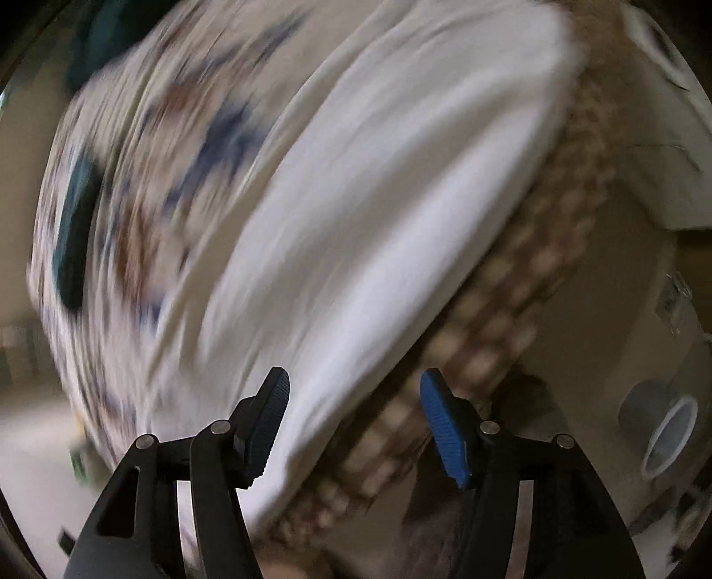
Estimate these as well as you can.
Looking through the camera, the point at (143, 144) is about 0.262 metres away.
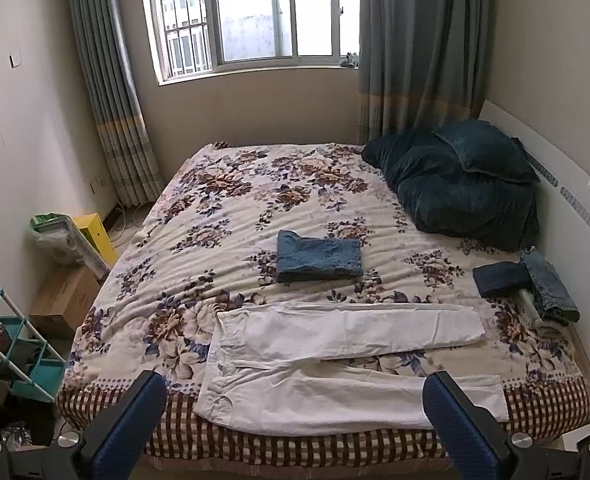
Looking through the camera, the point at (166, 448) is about 0.610 metres away.
